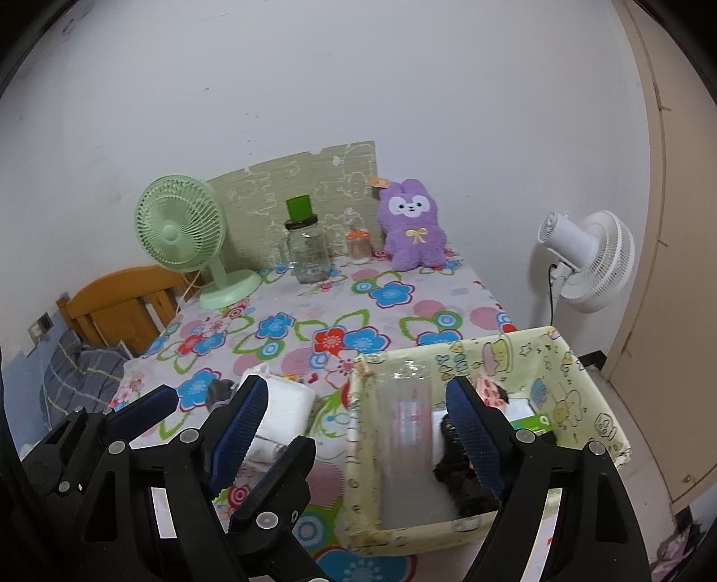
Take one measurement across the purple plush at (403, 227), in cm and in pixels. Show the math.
Physical size ≈ 11.9 cm
Opposite edges: (384, 232), (437, 219)
Apparent size = √((437 - 384)² + (232 - 219)²) = 55 px
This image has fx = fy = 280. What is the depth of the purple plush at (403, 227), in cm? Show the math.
Distance from the camera = focal length × physical size / apparent size = 280 × 11.9 / 55 = 60.6 cm
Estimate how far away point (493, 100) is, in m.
0.488
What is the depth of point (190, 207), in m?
0.424
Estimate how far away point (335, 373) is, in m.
0.358
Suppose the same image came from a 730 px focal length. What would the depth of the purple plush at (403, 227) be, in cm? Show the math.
Distance from the camera = focal length × physical size / apparent size = 730 × 11.9 / 55 = 157.9 cm
